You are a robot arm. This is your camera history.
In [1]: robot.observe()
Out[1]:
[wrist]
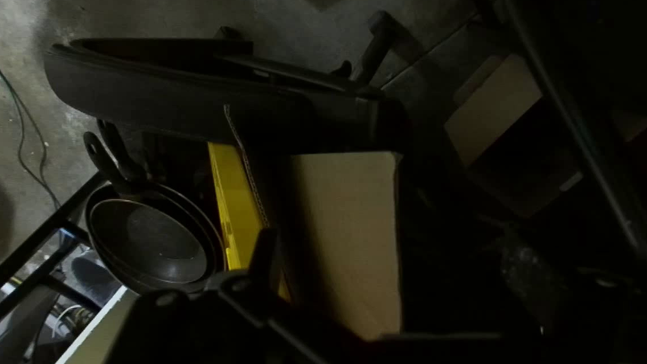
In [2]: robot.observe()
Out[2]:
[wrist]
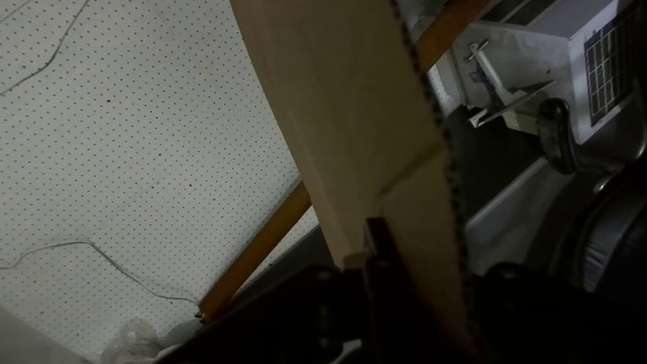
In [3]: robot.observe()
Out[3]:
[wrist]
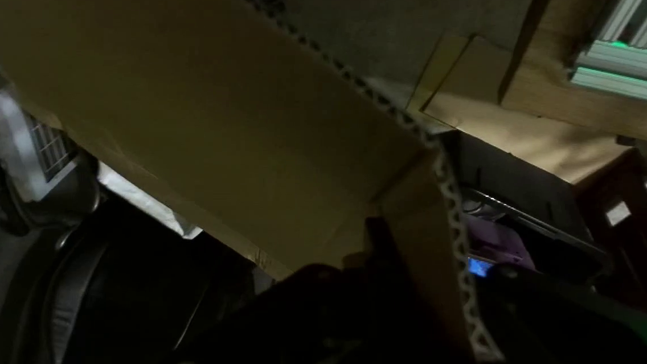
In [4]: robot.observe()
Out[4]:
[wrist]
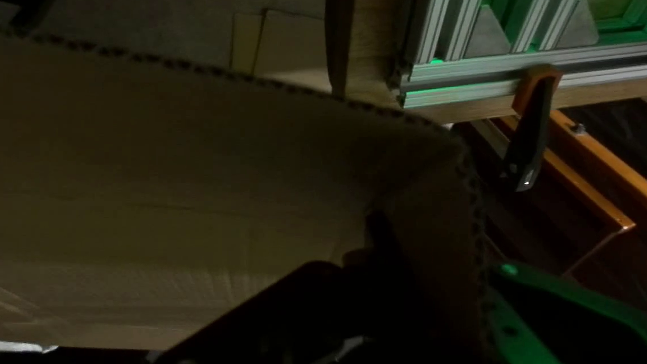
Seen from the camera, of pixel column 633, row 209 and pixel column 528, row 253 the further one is pixel column 528, row 253.
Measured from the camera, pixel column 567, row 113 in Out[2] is 1131 millimetres away.
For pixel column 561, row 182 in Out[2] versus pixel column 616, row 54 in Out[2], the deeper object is pixel column 561, row 182 in Out[2].
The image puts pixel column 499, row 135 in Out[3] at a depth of 1240 millimetres.
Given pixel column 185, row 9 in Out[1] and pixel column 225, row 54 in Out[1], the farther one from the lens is pixel column 185, row 9 in Out[1].
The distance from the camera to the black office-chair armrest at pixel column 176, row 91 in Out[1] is 459 millimetres.
